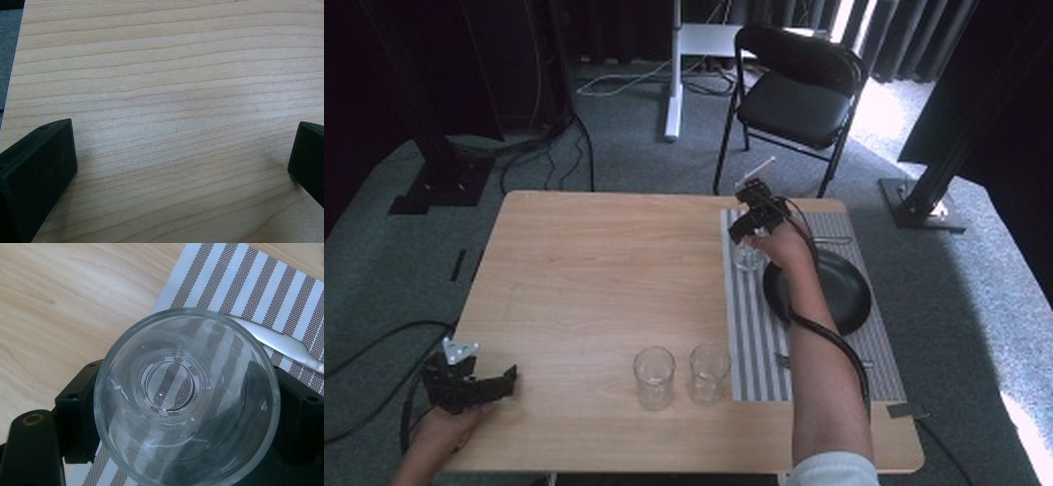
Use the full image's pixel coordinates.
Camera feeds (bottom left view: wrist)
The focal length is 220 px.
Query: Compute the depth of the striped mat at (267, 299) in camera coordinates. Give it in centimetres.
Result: I'd estimate 22.8 centimetres.
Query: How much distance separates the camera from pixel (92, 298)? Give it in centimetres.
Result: The depth is 21.3 centimetres.
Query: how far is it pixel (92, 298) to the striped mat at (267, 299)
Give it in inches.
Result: About 7.0 inches apart.
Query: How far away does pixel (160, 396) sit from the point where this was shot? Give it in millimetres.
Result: It's roughly 183 millimetres from the lens.
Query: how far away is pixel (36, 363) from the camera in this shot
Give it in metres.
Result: It's about 0.203 metres away.
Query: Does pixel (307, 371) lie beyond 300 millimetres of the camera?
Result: no
